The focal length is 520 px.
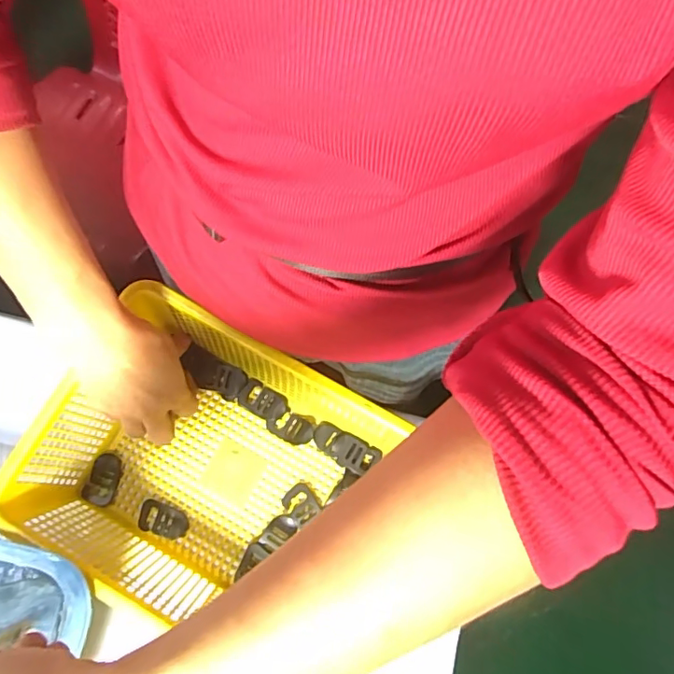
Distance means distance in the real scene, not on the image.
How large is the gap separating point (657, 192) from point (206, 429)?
40.2cm

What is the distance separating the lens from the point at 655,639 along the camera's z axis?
4.259 ft

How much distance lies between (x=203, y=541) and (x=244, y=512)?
1.64 inches

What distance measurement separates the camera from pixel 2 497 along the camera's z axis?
37.0 cm

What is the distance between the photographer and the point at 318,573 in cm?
16.0

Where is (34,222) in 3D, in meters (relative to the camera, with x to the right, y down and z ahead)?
(-0.169, -0.064, 0.292)

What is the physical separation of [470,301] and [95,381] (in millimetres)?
264

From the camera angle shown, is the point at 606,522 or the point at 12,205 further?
the point at 12,205

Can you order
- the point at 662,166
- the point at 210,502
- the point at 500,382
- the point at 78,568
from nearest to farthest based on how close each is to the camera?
the point at 662,166
the point at 500,382
the point at 78,568
the point at 210,502

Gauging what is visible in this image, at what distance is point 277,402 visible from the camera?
0.465 metres

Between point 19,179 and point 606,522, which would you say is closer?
point 606,522

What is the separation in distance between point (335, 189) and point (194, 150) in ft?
0.246

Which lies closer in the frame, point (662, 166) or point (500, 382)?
point (662, 166)

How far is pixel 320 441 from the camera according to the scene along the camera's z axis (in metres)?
0.461

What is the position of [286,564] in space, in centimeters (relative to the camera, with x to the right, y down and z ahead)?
(-1.6, 7.3, 16.8)

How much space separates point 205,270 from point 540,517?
0.250 metres

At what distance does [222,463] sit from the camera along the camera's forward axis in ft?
1.510

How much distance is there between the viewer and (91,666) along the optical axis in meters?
0.170

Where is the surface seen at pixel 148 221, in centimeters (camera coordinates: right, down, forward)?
(-12.6, -7.7, 35.0)

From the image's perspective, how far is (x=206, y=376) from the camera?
46.8 cm

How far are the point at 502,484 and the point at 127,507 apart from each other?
0.392 meters

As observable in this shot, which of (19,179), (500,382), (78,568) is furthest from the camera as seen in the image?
(78,568)

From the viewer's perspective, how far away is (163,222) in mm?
334
